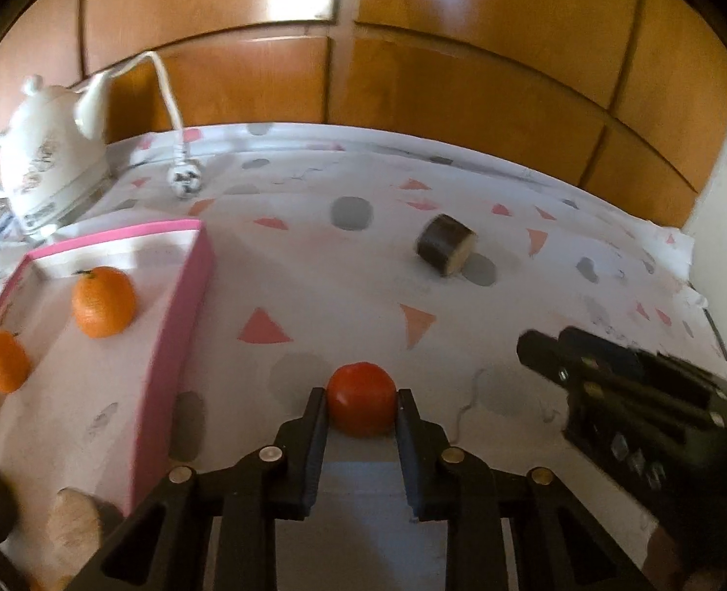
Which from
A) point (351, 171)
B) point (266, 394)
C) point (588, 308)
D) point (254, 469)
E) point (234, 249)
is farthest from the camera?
point (351, 171)

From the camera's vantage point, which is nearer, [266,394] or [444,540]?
[444,540]

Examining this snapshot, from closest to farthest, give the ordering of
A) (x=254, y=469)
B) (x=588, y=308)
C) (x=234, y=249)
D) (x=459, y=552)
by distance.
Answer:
(x=459, y=552)
(x=254, y=469)
(x=234, y=249)
(x=588, y=308)

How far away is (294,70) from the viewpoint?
26.9cm

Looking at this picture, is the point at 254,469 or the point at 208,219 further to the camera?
the point at 208,219

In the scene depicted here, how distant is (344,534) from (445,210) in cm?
24.0

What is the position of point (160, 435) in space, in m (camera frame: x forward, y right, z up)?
(0.086, -0.078, -0.052)

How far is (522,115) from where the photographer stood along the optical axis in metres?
0.296

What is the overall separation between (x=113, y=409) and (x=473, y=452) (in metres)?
0.170

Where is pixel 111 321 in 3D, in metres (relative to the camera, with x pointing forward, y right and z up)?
(0.112, -0.128, -0.011)

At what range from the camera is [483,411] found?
131 millimetres

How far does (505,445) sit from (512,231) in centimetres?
18.2

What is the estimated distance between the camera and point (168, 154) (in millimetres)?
280

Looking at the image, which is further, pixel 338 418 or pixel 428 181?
pixel 428 181

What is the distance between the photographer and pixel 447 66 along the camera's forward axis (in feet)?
0.867

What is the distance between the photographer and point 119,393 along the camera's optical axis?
102 mm

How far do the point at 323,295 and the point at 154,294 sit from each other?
10.2 cm

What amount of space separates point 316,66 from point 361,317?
0.986 ft

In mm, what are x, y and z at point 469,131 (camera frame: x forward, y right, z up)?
(322, 134, 210)

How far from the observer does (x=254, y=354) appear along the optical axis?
0.440ft

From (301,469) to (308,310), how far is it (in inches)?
3.84

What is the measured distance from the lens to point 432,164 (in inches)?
12.16

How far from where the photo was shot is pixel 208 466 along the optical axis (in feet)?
0.308
